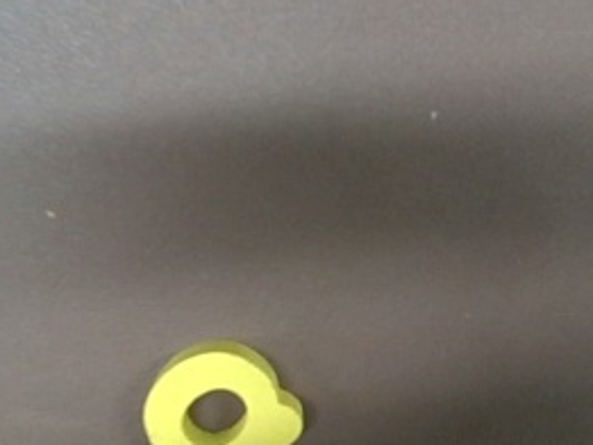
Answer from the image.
The spot at pixel column 441, row 346 lies at roughly 169 mm from the camera.
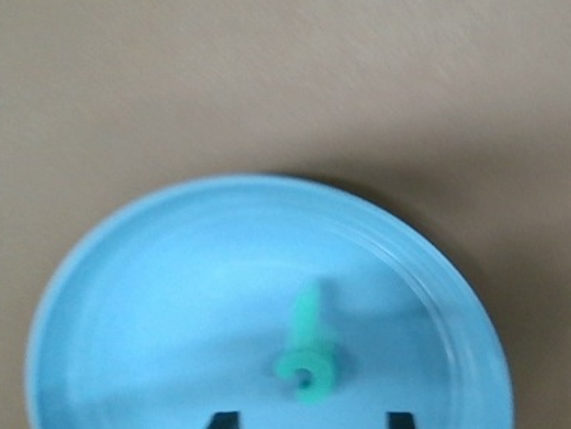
The spot at pixel column 35, row 341 lies at roughly 243 mm from the camera.
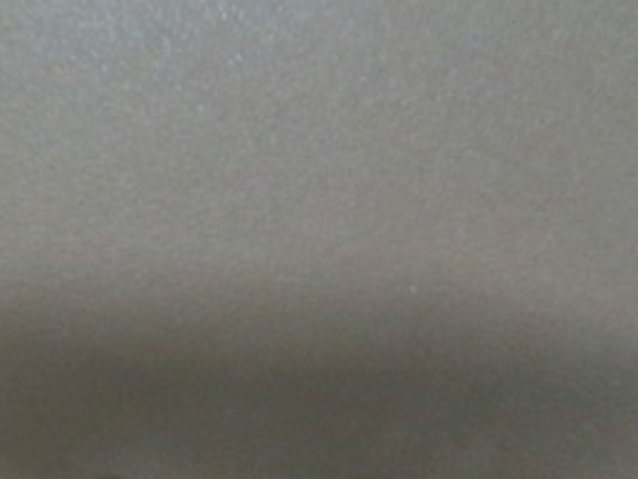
The spot at pixel column 75, row 203 lies at roughly 140 mm from the camera.
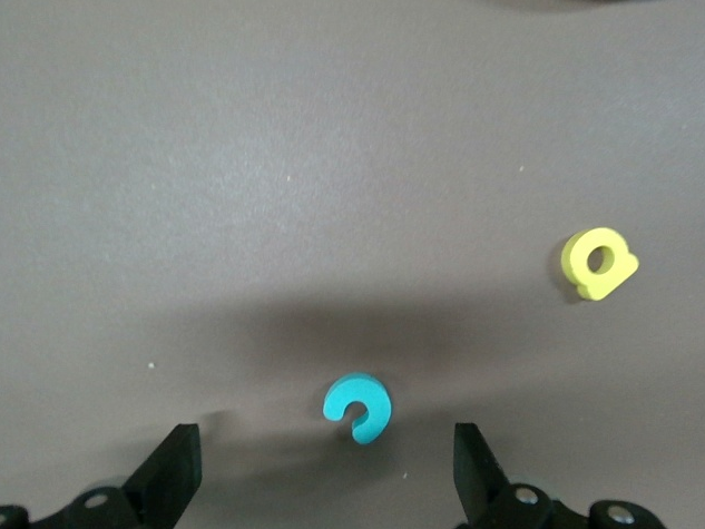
The spot at pixel column 212, row 95 lies at roughly 159 mm from the camera.
